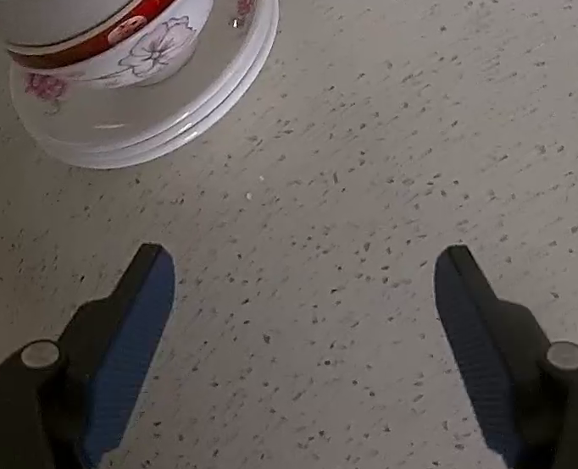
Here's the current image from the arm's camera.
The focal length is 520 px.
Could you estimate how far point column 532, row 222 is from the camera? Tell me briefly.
From where the picture was taken, point column 532, row 222 is about 7.6 inches away.

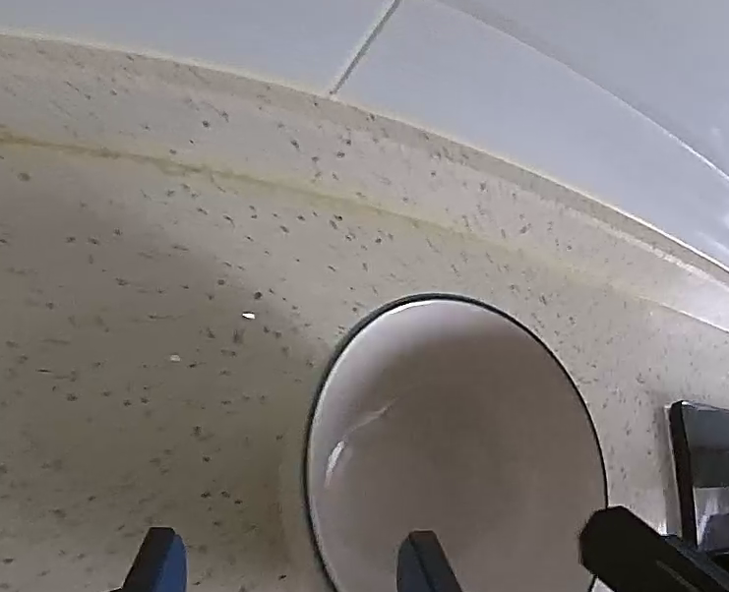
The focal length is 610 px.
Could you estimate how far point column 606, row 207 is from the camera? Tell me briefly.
From where the picture was taken, point column 606, row 207 is about 11.5 inches away.

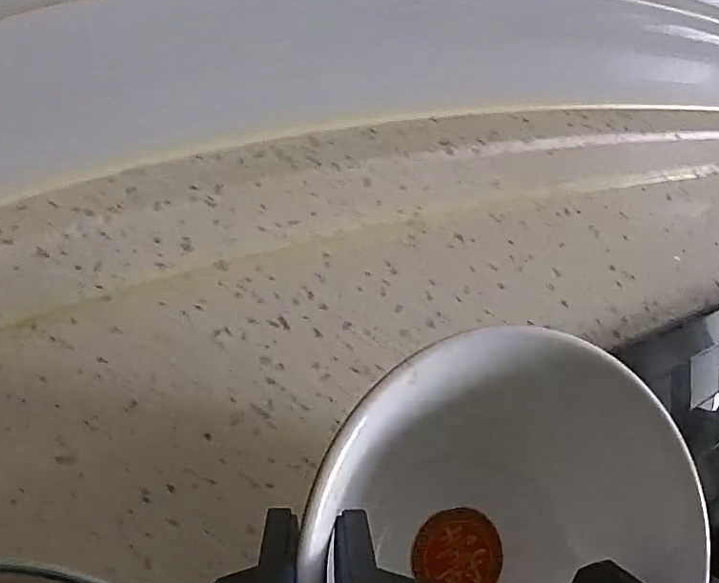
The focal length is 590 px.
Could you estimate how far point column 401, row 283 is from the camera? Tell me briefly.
From where the picture was taken, point column 401, row 283 is about 7.8 inches away.

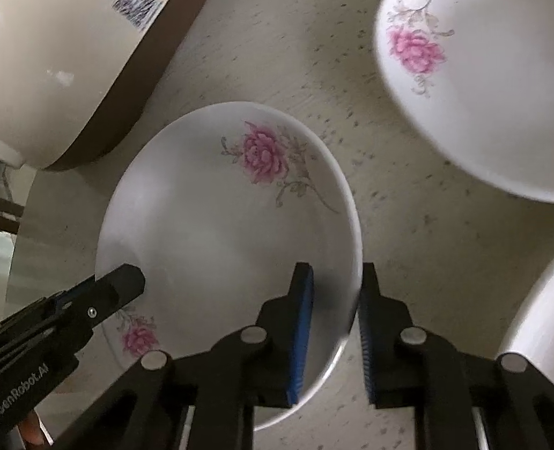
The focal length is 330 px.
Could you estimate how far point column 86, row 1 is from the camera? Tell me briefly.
From where the picture was taken, point column 86, row 1 is about 5.5 inches away.

